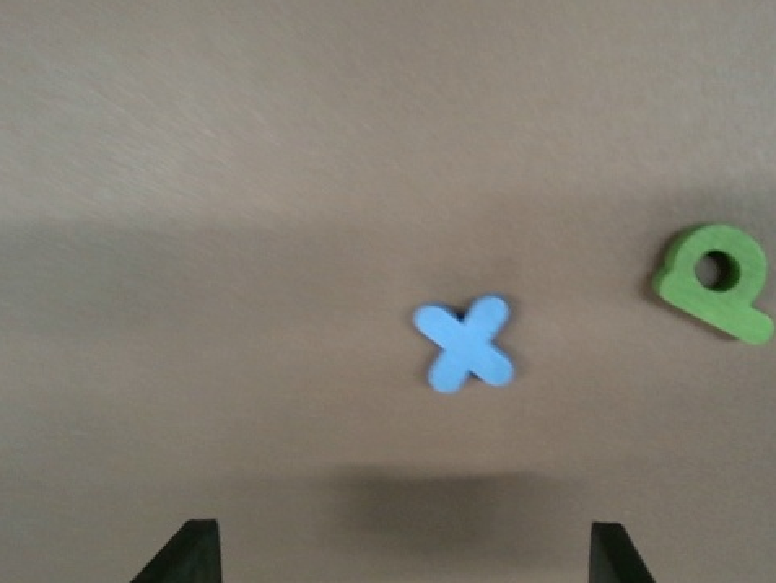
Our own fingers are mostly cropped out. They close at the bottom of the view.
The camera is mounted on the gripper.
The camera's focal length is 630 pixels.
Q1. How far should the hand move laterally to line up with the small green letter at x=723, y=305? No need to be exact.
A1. The TCP must translate sideways to align with the small green letter at x=723, y=305, by 8cm right.

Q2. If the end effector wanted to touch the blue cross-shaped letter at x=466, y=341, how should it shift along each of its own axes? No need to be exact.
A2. Seen from the gripper's frame, the fingertips reach the blue cross-shaped letter at x=466, y=341 by moving 2cm right, 6cm up and 1cm forward.

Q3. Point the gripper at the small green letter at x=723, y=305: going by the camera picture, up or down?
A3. To point straight at the small green letter at x=723, y=305, the robot's hand shifts in its camera picture up.

